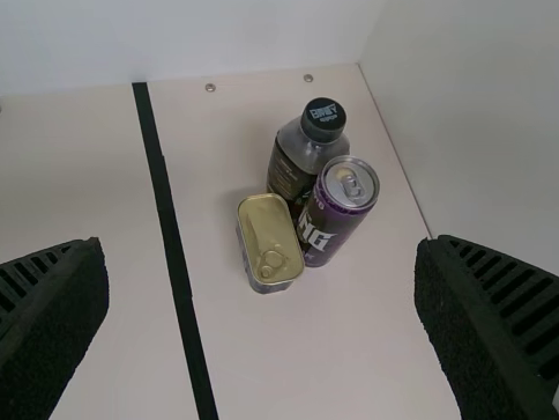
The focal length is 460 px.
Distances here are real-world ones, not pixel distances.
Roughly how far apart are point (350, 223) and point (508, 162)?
0.17 metres

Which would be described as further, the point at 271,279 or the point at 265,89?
the point at 265,89

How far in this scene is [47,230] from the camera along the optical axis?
0.49 meters

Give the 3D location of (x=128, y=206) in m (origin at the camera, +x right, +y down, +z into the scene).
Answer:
(-0.170, -0.004, 0.519)

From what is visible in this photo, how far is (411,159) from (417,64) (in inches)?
4.64

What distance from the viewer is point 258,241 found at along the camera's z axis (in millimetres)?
475

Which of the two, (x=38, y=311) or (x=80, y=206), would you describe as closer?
(x=38, y=311)

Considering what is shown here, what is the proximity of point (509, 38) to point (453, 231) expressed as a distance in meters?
0.22

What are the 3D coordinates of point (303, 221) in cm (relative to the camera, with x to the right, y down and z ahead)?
(2.4, 1.2, 45.8)

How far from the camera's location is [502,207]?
450 millimetres

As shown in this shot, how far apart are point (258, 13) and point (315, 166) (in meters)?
0.23

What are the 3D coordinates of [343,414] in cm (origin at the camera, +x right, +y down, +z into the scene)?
(6.6, 20.9, 45.6)

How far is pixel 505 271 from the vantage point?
0.09 meters

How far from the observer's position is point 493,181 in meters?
0.46

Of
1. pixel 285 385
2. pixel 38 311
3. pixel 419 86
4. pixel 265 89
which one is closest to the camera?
pixel 38 311

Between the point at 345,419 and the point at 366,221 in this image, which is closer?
the point at 345,419

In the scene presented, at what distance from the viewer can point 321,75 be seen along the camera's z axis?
65.4 cm

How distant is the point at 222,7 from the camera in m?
0.53

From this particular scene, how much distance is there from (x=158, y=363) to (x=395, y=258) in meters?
0.29

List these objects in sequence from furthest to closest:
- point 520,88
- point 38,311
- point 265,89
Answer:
point 265,89
point 520,88
point 38,311

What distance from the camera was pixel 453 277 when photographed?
92 mm

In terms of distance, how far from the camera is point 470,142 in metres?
0.48

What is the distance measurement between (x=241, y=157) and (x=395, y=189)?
20.3cm
